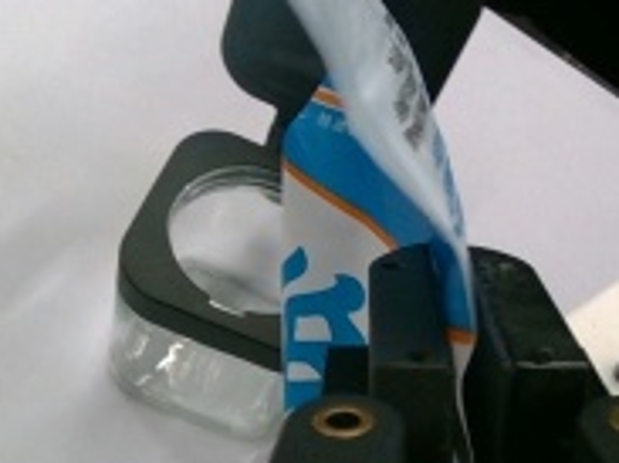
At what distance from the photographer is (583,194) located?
421 mm

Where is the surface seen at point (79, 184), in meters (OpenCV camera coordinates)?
(-0.099, -0.020, 0.333)

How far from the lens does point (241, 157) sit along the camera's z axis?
258 millimetres

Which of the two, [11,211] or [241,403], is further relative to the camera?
[11,211]

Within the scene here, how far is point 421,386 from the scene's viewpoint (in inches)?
3.11

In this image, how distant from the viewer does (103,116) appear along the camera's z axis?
35.8cm

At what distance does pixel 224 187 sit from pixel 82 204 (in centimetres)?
9.7

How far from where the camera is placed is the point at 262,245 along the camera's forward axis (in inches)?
13.37

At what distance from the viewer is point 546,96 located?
464 mm

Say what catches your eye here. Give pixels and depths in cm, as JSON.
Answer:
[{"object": "jar", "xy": [194, 299], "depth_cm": 22.1}]

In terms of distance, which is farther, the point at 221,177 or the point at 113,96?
the point at 113,96

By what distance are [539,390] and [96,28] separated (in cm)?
35.9

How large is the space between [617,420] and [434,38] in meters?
0.180

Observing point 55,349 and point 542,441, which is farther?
point 55,349

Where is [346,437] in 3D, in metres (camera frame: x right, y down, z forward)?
(0.004, 0.020, 0.069)

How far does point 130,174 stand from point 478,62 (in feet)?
0.776

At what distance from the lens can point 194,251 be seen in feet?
1.075

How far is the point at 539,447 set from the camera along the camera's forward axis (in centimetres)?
7.7
